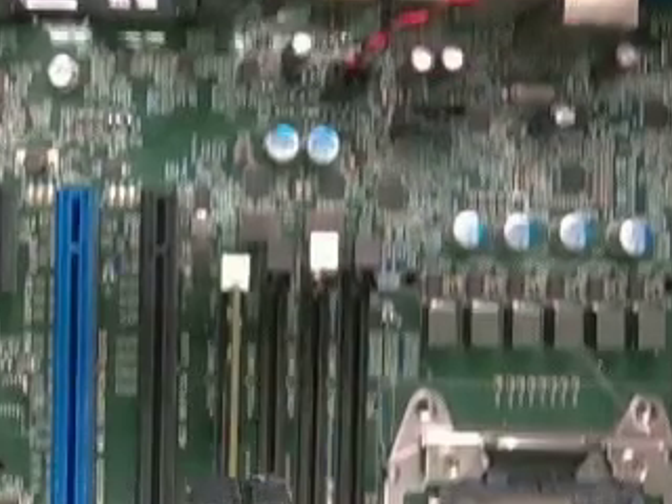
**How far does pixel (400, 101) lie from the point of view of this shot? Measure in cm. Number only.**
21.0

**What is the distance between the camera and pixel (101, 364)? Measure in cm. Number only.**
20.2

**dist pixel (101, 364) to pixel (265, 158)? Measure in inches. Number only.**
2.6

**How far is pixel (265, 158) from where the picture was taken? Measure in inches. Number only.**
8.2

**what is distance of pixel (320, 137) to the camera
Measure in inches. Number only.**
8.0

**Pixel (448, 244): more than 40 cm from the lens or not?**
No.

